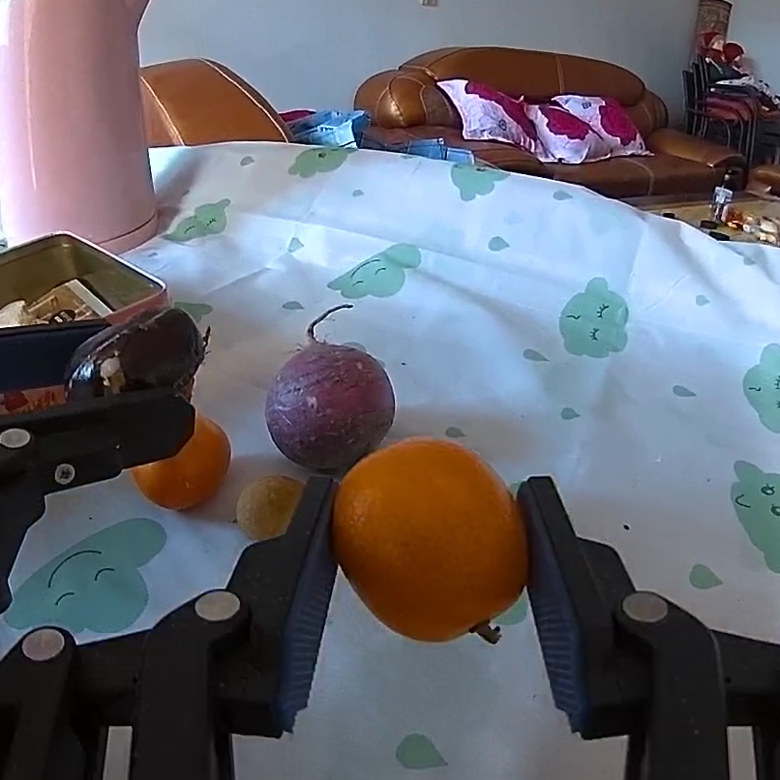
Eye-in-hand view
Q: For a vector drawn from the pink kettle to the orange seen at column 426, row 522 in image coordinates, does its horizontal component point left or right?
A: right
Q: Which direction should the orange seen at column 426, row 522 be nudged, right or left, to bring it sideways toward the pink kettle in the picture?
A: left
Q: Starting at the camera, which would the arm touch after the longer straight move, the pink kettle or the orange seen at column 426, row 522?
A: the pink kettle
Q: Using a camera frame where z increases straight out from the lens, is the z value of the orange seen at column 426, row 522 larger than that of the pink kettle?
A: no
